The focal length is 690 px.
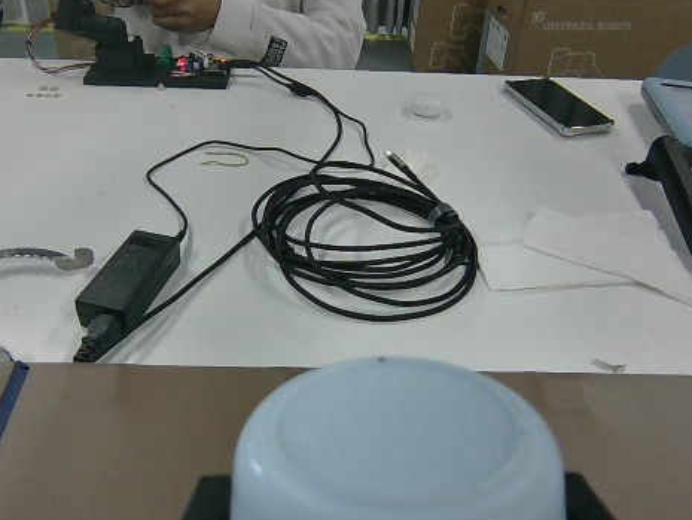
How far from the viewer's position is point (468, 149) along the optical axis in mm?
856

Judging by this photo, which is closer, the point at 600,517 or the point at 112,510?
the point at 600,517

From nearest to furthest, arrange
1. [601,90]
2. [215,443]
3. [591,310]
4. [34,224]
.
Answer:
[215,443], [591,310], [34,224], [601,90]

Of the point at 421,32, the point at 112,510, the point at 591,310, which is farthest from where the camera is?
the point at 421,32

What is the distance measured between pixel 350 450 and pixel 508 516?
27 mm

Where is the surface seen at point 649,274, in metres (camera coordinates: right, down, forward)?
(0.291, 0.014, 0.668)

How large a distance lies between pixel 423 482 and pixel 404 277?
1.765 feet

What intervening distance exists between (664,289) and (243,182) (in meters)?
0.444

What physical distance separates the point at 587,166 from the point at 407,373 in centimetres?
76.5

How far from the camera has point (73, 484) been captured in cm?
37.1

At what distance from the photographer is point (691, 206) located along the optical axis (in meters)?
0.719

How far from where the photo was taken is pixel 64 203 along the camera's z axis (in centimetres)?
71.8

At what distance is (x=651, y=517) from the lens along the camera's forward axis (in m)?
0.374

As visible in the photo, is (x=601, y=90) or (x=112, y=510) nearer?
(x=112, y=510)

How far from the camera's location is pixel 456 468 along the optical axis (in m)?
0.111

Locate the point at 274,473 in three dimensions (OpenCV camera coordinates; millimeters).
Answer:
(-12, 34, 112)

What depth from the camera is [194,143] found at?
837 mm

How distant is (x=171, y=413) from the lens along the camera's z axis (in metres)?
0.413

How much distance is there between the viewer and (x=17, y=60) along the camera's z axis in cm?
101.6

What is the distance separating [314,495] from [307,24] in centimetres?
118.8

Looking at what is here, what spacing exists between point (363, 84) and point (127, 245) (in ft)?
1.666

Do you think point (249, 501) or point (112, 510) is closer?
point (249, 501)

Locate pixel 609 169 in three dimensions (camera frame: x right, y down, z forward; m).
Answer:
(0.315, -0.109, 0.832)
